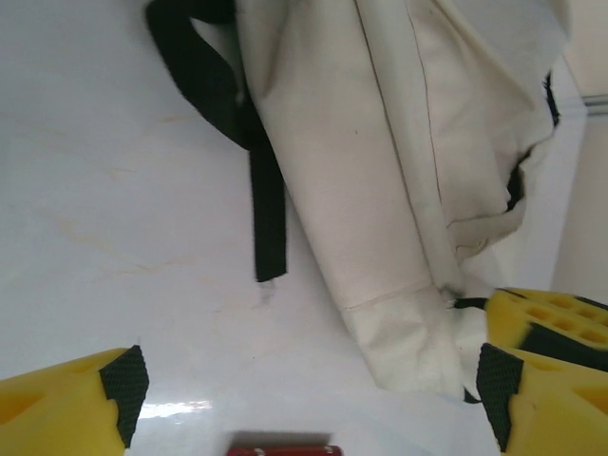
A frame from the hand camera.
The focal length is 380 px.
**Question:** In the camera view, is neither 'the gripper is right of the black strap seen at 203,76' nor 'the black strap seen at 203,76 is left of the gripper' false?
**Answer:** Yes

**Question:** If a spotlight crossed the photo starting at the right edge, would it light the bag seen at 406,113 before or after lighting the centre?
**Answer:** Before

